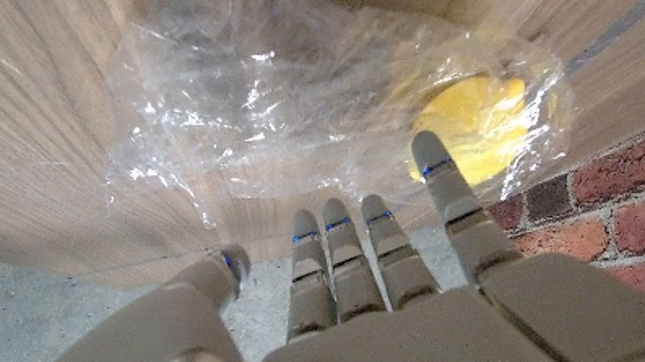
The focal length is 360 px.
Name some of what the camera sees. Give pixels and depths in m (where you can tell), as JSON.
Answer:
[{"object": "lemon", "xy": [483, 117], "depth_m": 0.210}, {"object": "plastic wrap", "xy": [270, 83]}]

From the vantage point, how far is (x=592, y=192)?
0.522 meters

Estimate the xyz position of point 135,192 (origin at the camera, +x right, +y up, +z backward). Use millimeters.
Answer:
(-136, -8, -258)

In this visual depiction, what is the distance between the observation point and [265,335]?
2.335 feet

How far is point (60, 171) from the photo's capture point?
20.4 centimetres

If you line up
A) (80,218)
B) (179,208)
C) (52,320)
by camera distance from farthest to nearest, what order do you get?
1. (52,320)
2. (179,208)
3. (80,218)

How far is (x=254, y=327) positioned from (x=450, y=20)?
2.206ft

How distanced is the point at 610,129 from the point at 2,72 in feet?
1.663

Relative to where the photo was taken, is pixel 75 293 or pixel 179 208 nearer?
pixel 179 208

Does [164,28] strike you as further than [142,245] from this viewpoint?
No

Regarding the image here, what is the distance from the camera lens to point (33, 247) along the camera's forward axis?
31.0 centimetres

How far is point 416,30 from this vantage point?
0.168 metres

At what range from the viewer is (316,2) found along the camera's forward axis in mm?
140

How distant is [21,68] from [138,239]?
263 millimetres

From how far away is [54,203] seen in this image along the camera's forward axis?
242 millimetres

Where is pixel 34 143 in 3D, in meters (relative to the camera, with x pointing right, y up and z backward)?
(-0.142, 0.016, -0.176)

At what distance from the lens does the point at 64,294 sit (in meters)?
0.676

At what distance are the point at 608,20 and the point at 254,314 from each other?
680mm
